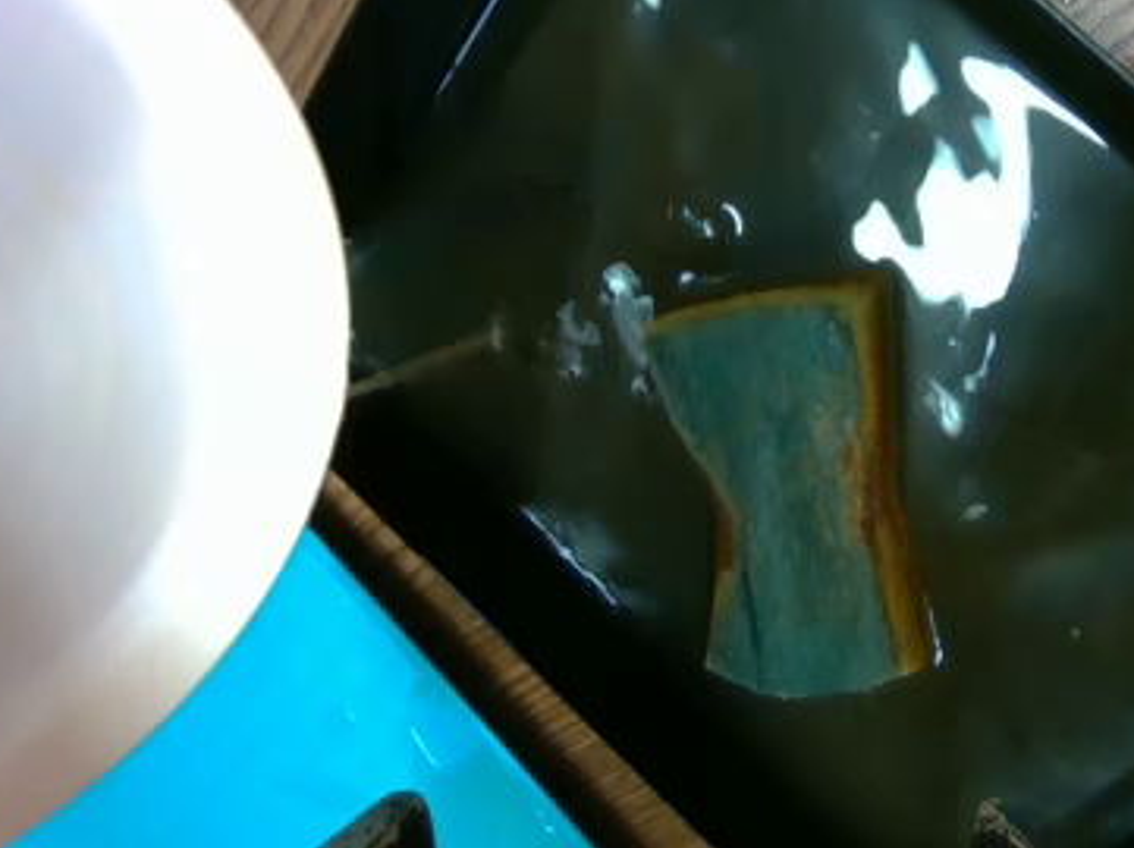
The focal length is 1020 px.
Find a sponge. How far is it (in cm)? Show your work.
Position in the image: (799, 485)
Edges: (763, 290), (831, 696)
Size in the image = sqrt((831 - 763)**2 + (696 - 290)**2) = 412 px
Actual size ~ 9.7 cm
Depth = focal length * actual size / size in the image = 1020 * 9.7 / 412 = 24.0 cm
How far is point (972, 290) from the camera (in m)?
0.229
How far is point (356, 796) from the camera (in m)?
0.349
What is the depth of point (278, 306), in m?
0.156
